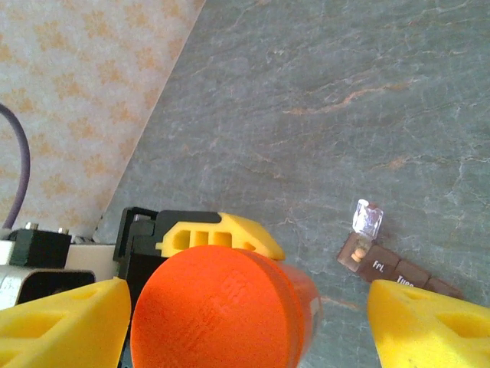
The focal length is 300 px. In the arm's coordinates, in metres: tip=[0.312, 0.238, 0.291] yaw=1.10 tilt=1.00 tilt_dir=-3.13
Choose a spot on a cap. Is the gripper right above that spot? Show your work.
Cap: pixel (214, 314)
Where the gripper would land: (249, 294)
Gap right in the image ≈ -0.002 m
Gap up in the image ≈ -0.005 m
Image right, in the arm's axes = (cos(yaw), sin(yaw)) = (cos(1.10), sin(1.10)) = (0.454, 0.891)
Image up, in the arm's axes = (-sin(yaw), cos(yaw)) = (-0.891, 0.454)
Move = gap right * image right + gap up * image up = -0.002 * (0.454, 0.891) + (-0.005) * (-0.891, 0.454) = (0.004, -0.004) m
New position = tip + move = (0.312, 0.238) + (0.004, -0.004) = (0.316, 0.234) m
Length of the move = sqrt(0.004^2 + (-0.004)^2) = 0.006 m
Lined up (within 0.02 m)? 0.006 < 0.02, so yes
